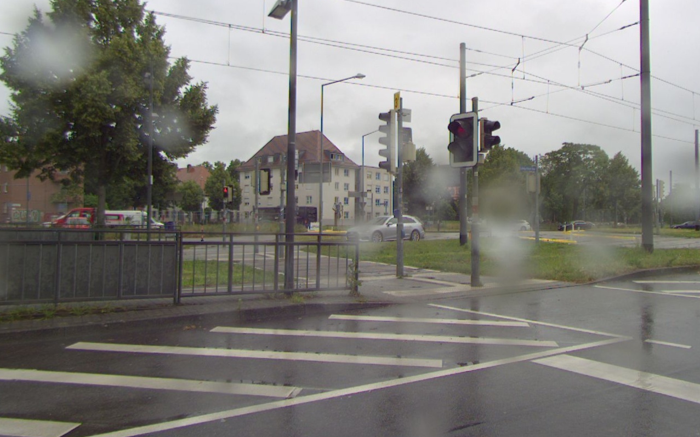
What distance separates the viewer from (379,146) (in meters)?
12.3

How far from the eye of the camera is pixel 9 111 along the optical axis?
87.1ft

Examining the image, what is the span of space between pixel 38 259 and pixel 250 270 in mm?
5986

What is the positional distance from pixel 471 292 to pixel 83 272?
6.53 meters

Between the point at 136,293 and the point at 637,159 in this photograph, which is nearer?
the point at 136,293

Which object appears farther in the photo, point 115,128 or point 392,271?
point 115,128

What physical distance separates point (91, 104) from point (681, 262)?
78.3 ft

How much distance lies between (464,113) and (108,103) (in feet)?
75.6

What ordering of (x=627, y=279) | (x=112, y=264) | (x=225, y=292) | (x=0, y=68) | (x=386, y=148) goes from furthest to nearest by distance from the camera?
1. (x=0, y=68)
2. (x=386, y=148)
3. (x=627, y=279)
4. (x=225, y=292)
5. (x=112, y=264)

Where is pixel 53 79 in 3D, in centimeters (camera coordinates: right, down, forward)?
(-1401, -635, 2585)

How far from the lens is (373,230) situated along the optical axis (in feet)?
86.1

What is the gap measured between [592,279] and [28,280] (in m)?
9.59

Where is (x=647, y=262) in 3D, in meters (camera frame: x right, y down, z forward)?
(6.59, 0.94, 11.77)

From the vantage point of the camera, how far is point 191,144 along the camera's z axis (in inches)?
1327

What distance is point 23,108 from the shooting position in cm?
2794

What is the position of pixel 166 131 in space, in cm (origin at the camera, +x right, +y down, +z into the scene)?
(-1067, -490, 3174)

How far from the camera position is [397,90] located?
12.4m

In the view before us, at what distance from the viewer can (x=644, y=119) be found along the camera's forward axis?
54.3 feet

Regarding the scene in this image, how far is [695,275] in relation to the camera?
10935mm

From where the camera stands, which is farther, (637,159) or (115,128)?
(115,128)

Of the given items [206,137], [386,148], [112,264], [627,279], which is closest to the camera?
[112,264]

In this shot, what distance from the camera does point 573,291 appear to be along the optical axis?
10497 millimetres

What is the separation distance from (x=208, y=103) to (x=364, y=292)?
75.5 feet
